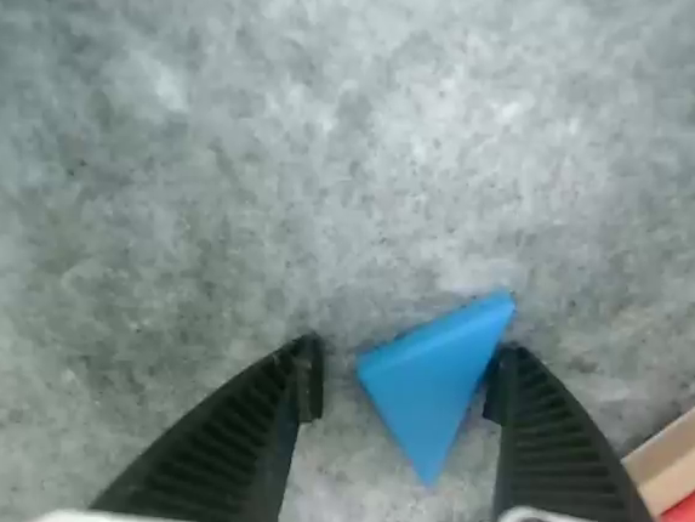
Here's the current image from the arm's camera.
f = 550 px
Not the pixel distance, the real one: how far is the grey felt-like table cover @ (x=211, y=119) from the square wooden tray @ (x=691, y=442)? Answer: 12.0 centimeters
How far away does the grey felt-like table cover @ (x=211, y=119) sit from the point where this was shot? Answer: 10.4 centimeters
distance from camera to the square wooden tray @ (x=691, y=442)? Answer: 11.5 centimeters
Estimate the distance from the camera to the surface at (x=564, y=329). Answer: 11.6 centimeters
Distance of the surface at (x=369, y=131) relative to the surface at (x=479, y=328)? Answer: 4.4 centimeters
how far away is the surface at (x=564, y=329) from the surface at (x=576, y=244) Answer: 1.9 centimeters
